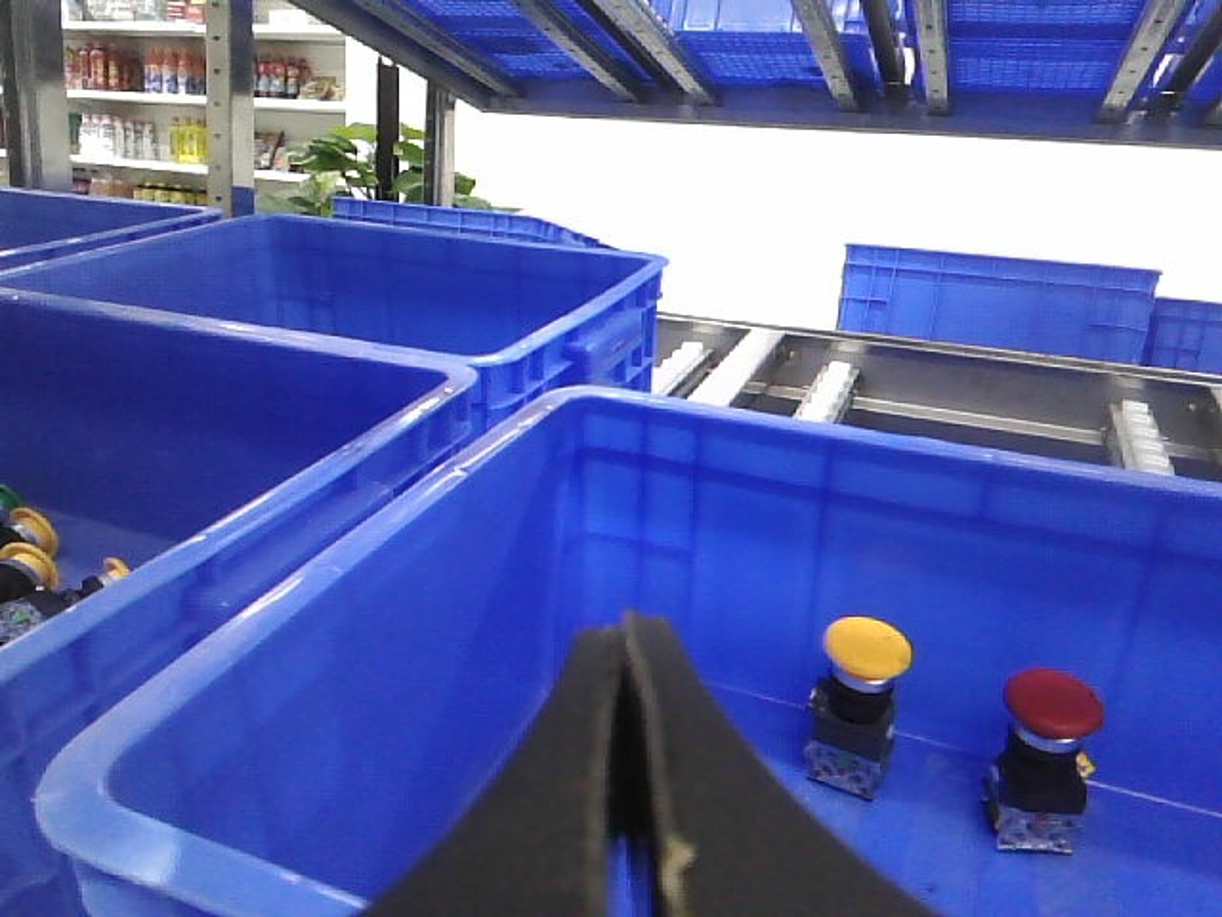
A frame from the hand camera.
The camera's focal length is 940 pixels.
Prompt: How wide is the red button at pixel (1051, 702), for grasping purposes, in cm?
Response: The red button at pixel (1051, 702) is roughly 3.8 cm across.

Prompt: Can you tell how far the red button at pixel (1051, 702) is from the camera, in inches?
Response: The red button at pixel (1051, 702) lies at roughly 15.6 in from the camera.

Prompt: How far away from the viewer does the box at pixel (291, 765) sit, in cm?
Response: Relative to the camera, the box at pixel (291, 765) sits at a depth of 30.8 cm.

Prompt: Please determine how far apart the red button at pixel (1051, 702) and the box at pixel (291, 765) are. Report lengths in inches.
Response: The distance of the red button at pixel (1051, 702) from the box at pixel (291, 765) is about 11.9 in.

